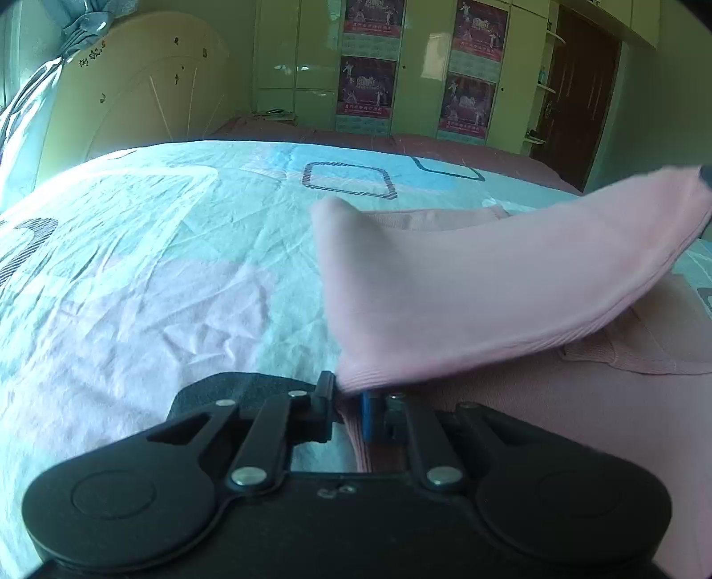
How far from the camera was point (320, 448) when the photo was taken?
131 millimetres

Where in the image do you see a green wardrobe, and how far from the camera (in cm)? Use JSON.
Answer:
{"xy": [294, 58], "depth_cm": 184.2}

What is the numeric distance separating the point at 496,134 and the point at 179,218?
2.63 meters

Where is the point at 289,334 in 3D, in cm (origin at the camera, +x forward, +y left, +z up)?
(18.1, 3.3, -1.8)

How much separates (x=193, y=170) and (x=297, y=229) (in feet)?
0.64

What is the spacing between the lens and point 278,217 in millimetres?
283

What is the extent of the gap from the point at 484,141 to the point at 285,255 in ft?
8.46

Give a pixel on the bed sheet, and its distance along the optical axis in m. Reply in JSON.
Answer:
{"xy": [147, 276], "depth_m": 0.201}

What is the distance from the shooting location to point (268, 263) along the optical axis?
9.03 inches

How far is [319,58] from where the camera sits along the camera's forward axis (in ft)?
6.05

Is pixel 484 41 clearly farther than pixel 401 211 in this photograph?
Yes

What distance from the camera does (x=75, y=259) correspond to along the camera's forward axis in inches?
7.90

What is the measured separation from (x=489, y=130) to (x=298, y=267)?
258.9 centimetres

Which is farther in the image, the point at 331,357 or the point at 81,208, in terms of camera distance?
the point at 81,208

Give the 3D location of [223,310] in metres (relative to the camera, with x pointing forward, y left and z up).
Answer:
(0.188, 0.075, -0.005)

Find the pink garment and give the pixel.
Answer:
(467, 285)

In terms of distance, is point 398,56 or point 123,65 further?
point 398,56

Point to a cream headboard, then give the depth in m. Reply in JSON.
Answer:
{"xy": [134, 89], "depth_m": 0.697}

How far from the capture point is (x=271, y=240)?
9.97 inches

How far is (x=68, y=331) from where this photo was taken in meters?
0.15

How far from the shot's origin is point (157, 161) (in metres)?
0.38
